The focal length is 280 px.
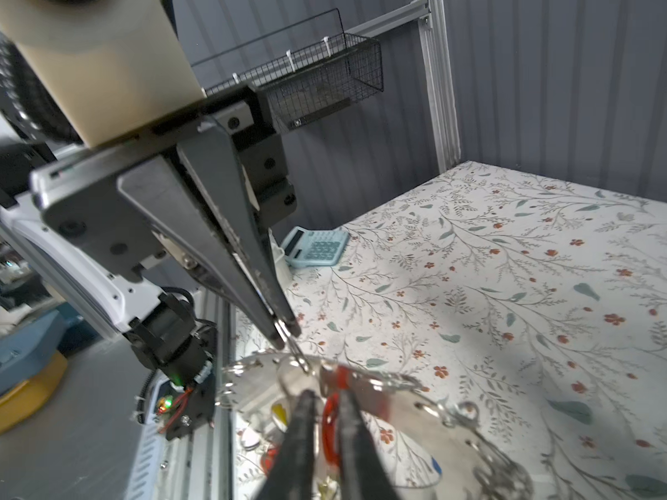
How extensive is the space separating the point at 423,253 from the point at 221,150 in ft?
1.579

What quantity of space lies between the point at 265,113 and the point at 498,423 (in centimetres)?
33.5

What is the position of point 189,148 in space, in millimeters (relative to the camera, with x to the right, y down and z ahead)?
(-55, -36, 106)

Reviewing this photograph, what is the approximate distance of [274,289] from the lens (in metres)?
0.096

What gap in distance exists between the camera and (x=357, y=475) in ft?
0.202

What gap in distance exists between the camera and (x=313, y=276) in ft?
1.981

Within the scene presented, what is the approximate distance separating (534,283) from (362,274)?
0.270 meters

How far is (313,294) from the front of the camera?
0.552 metres

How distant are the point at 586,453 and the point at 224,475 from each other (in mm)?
372

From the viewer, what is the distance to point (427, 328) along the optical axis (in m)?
0.401

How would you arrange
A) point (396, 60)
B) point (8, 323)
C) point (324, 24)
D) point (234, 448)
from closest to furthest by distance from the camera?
point (234, 448) → point (324, 24) → point (396, 60) → point (8, 323)

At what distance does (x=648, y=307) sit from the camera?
0.325 meters

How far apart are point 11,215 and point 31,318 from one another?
3.118ft

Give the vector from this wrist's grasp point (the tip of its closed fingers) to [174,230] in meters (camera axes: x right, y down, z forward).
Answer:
(-0.053, -0.055, 0.002)

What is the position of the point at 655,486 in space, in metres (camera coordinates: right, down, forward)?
(0.245, 0.168, 0.224)

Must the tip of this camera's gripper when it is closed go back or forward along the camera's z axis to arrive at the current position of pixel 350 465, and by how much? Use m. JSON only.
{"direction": "back", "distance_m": 0.031}

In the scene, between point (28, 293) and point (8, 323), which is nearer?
point (8, 323)

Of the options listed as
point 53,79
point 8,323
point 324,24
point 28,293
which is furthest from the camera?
point 28,293

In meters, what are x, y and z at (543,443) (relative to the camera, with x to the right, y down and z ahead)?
(0.191, 0.165, 0.263)

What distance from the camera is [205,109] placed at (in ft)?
0.413

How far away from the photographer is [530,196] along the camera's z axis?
55.8 cm

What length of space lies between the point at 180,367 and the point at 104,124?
0.420 metres

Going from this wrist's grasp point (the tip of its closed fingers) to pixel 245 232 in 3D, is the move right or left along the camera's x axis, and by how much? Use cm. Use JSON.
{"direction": "left", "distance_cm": 2.9}

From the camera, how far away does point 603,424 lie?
0.260m

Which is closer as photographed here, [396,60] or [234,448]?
[234,448]

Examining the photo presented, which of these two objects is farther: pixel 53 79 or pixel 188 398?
pixel 188 398

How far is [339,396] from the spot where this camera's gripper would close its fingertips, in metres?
0.008
